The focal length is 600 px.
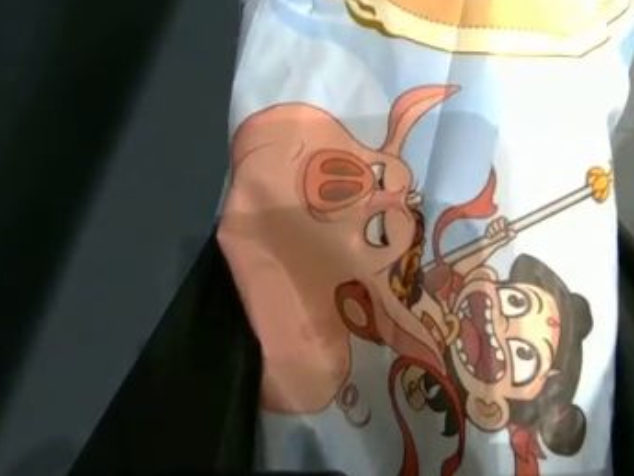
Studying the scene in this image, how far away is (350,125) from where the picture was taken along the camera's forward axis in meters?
0.097

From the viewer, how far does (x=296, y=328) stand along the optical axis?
0.318 feet

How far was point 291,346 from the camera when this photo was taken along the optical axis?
0.097 m

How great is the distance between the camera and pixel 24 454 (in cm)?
22.4

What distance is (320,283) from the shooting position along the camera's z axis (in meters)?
0.096
